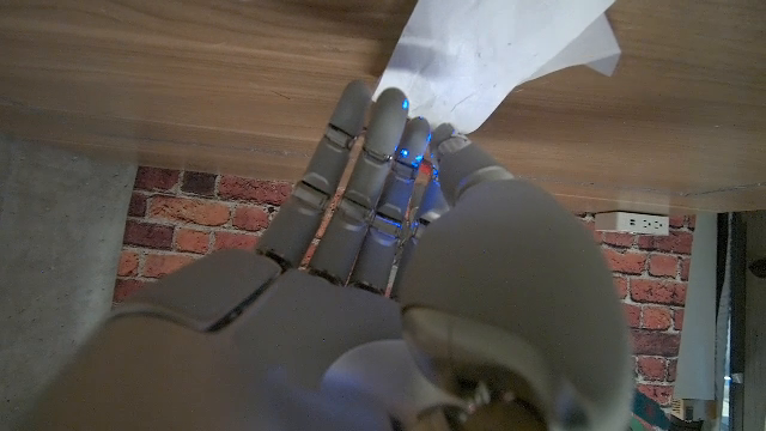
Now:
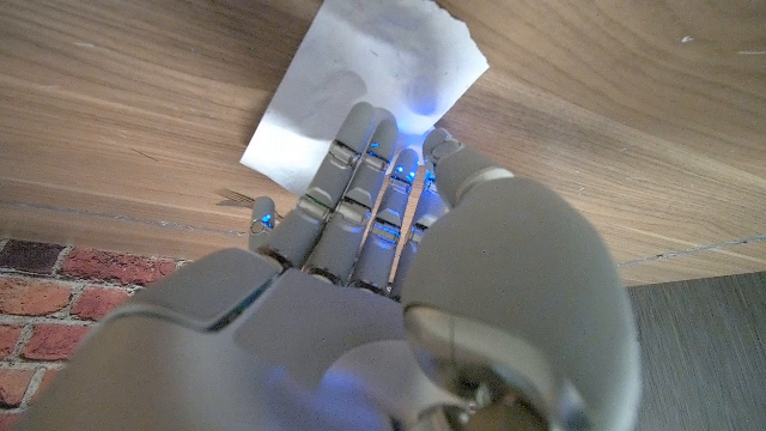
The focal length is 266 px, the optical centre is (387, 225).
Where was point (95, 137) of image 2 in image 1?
[245, 83]
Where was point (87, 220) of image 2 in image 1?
[233, 154]
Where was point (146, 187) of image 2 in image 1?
[277, 123]
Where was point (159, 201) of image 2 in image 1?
[285, 134]
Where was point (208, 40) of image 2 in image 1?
out of view
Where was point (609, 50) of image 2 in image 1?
out of view
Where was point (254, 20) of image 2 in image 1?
out of view
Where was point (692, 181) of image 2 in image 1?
out of view
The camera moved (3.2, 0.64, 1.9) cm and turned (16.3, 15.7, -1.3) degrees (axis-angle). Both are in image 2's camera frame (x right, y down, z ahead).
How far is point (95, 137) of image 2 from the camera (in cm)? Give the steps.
In image 1: (245, 83)
Lens distortion: small, but non-square pixels can throw off triangulation
Estimated depth ≈ 20.3 cm
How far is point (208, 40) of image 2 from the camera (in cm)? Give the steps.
In image 1: out of view, so can't triangulate
Estimated depth ≈ 12.8 cm
